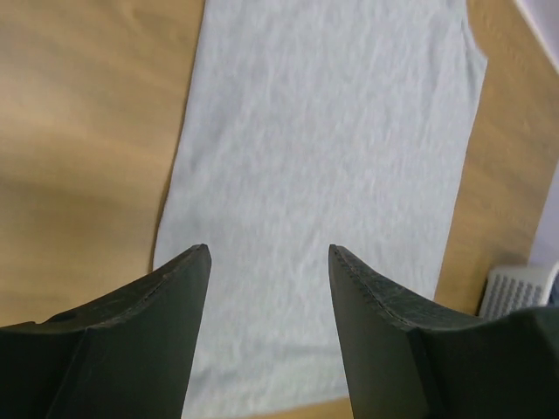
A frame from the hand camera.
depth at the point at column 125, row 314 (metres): 0.075
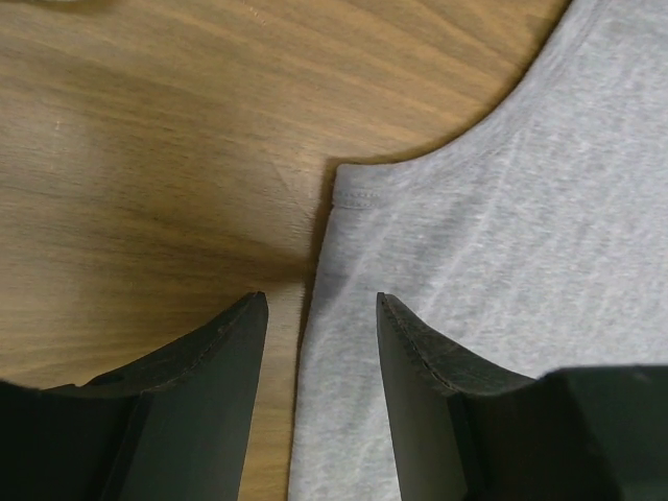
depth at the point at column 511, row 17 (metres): 0.162
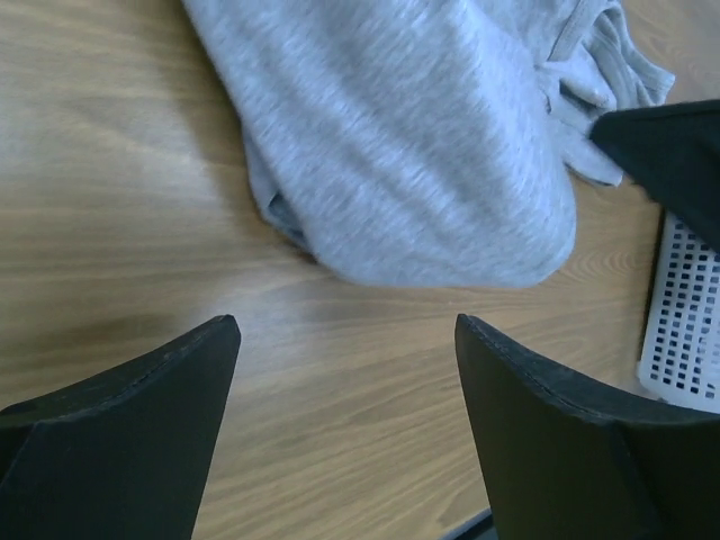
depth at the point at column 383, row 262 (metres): 0.173
